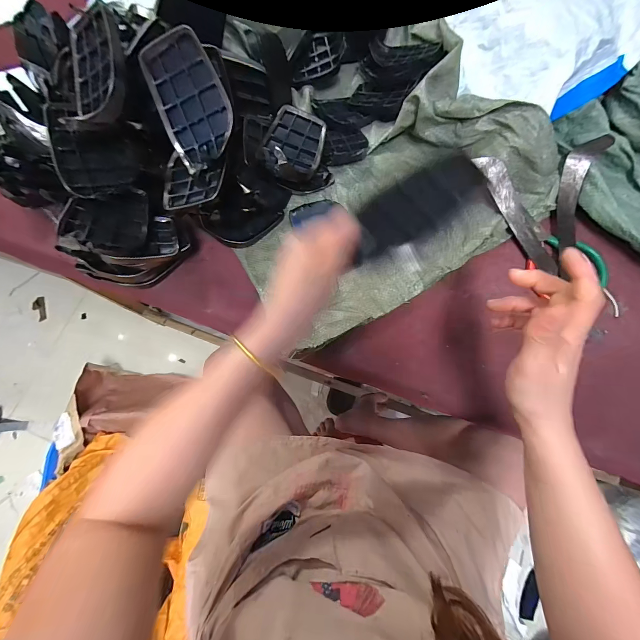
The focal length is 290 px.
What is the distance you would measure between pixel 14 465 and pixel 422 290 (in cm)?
146.5

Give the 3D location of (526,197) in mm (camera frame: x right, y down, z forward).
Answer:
(328, -194, 458)

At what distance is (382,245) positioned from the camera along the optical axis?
0.913 ft

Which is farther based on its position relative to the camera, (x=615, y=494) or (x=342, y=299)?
(x=615, y=494)

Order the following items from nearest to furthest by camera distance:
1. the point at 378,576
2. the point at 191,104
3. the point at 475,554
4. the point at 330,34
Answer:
the point at 378,576, the point at 191,104, the point at 475,554, the point at 330,34

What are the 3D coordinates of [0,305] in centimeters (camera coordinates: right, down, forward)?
(-125.5, -5.7, 113.8)

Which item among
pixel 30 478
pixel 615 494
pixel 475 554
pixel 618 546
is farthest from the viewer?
pixel 30 478

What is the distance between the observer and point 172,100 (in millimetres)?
341

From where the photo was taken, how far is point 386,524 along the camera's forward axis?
42.6 centimetres

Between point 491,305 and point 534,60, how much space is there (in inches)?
15.09

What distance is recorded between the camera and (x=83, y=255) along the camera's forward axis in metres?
0.377

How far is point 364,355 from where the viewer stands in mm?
415

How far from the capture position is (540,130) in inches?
15.86

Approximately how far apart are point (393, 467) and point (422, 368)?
20.9 cm

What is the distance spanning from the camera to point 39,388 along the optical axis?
1.059m

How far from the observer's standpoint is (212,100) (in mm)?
347

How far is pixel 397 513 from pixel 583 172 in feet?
1.873

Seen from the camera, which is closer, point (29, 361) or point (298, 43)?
point (298, 43)

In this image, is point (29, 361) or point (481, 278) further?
point (29, 361)

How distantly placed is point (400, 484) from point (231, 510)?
0.891ft

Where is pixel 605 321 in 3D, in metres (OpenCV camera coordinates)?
(0.412, 0.002, 0.418)

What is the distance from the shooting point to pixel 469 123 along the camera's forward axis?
431mm

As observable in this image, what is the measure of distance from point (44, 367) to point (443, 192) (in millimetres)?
1438
